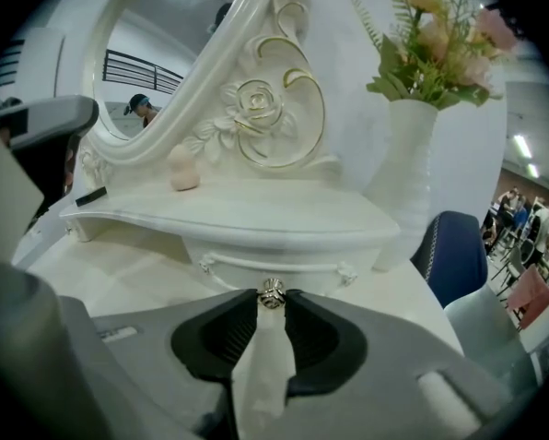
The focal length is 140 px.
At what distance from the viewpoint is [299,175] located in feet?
0.621

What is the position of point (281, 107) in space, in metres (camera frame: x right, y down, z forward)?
(0.009, -0.132, 0.137)

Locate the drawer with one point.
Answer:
(244, 263)

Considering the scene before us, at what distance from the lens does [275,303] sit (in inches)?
3.90

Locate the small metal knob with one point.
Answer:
(271, 292)

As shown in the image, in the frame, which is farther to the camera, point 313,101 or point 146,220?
point 313,101

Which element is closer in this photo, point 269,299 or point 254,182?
point 269,299

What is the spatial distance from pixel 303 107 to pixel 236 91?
8.7 cm

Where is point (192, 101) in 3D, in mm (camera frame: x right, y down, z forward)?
(-109, -160, 137)

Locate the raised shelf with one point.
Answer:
[253, 213]

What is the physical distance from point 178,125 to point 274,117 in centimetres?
14.4

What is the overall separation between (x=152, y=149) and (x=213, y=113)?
5.03 inches

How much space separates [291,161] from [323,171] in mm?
47

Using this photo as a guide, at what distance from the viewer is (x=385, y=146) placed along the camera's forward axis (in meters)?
0.131

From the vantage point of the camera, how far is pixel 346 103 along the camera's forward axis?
0.136 meters

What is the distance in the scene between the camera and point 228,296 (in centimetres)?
8.6

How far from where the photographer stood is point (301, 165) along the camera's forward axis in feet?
0.592

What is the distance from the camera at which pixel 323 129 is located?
0.497ft

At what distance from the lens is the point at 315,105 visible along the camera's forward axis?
0.139m

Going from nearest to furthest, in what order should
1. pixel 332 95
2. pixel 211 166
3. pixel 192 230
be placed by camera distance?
pixel 192 230 < pixel 332 95 < pixel 211 166
